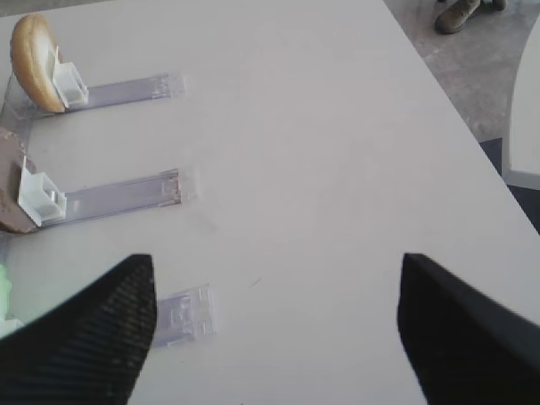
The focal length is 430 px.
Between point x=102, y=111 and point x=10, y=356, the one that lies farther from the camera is point x=102, y=111.
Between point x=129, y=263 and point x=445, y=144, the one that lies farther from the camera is point x=445, y=144.
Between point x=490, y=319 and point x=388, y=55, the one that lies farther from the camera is point x=388, y=55.
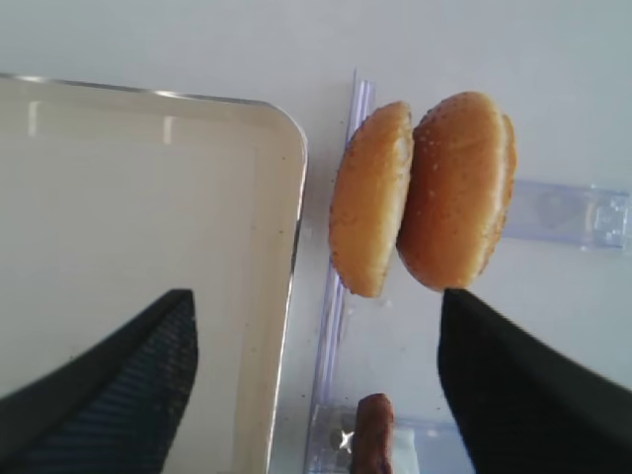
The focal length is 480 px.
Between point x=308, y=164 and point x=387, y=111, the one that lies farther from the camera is point x=308, y=164.
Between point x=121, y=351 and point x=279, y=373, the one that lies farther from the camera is point x=279, y=373.
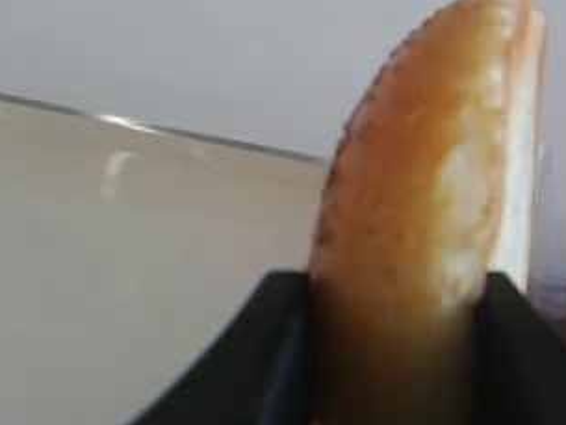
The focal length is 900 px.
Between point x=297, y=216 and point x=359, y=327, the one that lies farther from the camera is point x=297, y=216.
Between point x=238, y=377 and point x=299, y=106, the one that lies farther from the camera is point x=299, y=106.
